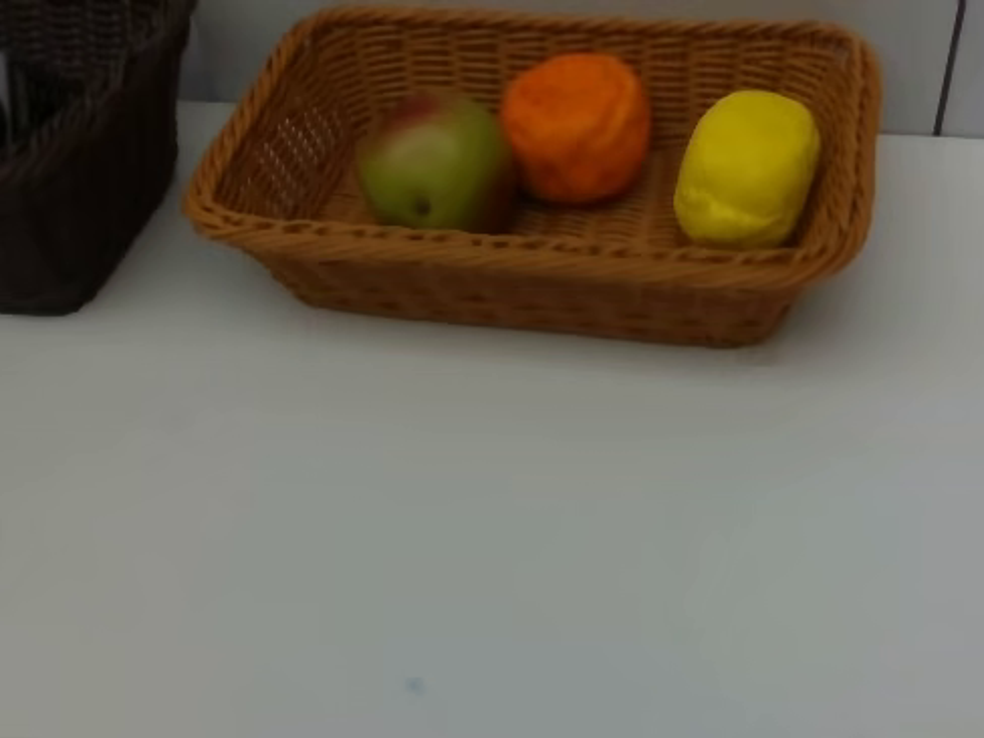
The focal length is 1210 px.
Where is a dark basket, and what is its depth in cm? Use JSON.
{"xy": [9, 220], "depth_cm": 53.2}
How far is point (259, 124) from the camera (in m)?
0.584
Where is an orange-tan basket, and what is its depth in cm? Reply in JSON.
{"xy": [533, 285], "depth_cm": 52.3}
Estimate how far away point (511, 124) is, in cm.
57.5
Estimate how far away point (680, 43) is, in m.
0.609
